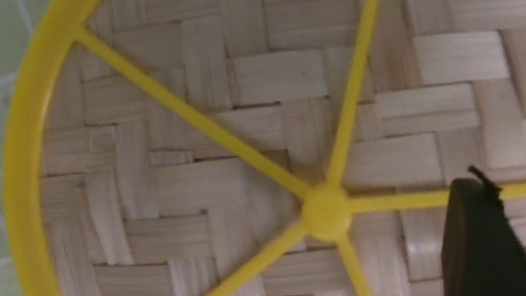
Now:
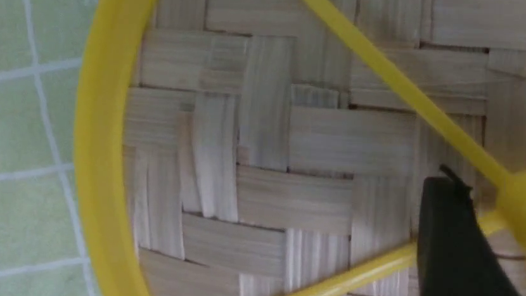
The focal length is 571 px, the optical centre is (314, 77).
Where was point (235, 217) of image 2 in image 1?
[131, 260]
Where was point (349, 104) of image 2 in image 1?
[193, 158]
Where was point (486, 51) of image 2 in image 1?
[278, 103]
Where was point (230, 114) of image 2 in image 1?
[113, 184]
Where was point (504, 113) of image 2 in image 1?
[296, 143]
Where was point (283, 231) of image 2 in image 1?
[166, 263]
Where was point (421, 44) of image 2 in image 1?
[234, 107]
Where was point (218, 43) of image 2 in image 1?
[96, 134]
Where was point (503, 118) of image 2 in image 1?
[297, 148]
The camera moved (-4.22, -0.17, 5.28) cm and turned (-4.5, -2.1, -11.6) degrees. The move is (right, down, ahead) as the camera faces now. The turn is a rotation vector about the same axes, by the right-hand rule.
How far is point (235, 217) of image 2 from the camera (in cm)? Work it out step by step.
Match in image 1: (131, 260)
Lens distortion: small
Without the rotation = (131, 260) rotated by (4.5, 2.1, 11.6) degrees = (129, 173)
Disparity in x = 129 - 235 = -106 px
Pixels from centre = 129 - 314 = -185 px
Depth = (focal length * move right - pixels from centre * move ahead) / disparity = (571 * (-4.22) - (-185) * 5.28) / (-106) = (-2409.62 - (-976.8)) / (-106) = -1432.82 / (-106) = 13.5 cm
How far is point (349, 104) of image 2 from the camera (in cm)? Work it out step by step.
Match in image 1: (193, 158)
Lens distortion: small
Without the rotation = (193, 158) rotated by (4.5, 2.1, 11.6) degrees = (206, 89)
Disparity in x = 206 - 349 = -143 px
Pixels from centre = 206 - 314 = -108 px
Depth = (focal length * move right - pixels from centre * move ahead) / disparity = (571 * (-4.22) - (-108) * 5.28) / (-143) = (-2409.62 - (-570.24)) / (-143) = -1839.38 / (-143) = 12.9 cm
